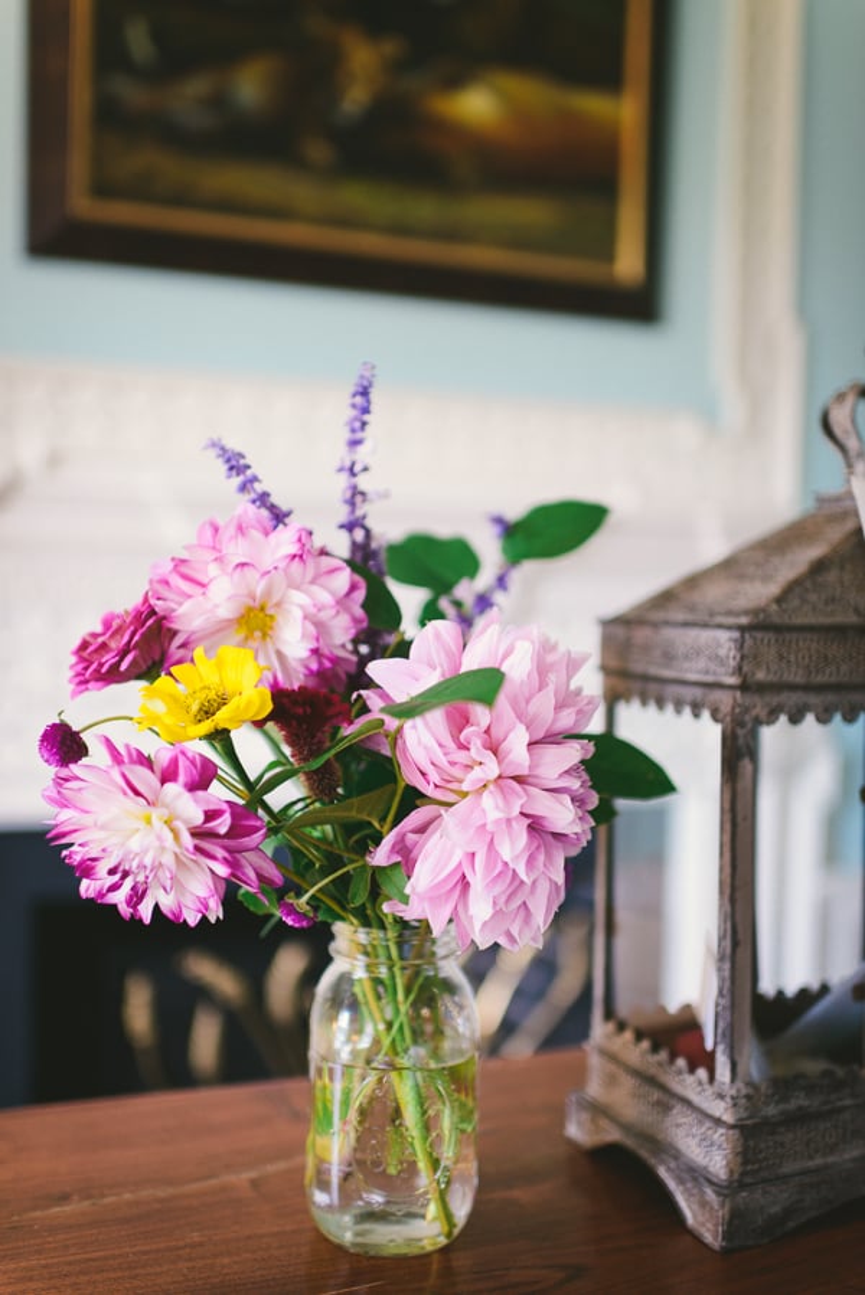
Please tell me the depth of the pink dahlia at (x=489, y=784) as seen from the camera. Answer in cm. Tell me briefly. Its depth is about 65 cm.
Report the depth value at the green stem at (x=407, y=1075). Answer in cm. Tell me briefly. I'd estimate 74 cm.
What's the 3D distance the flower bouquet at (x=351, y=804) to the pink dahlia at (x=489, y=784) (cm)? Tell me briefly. About 6 cm apart.
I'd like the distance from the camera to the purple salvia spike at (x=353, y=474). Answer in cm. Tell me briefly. The depth is 74 cm.
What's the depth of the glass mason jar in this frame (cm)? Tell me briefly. That's 74 cm.
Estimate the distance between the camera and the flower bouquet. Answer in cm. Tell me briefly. The depth is 69 cm.
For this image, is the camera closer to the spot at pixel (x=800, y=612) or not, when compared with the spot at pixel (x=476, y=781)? Nope
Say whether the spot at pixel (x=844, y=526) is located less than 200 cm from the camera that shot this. Yep
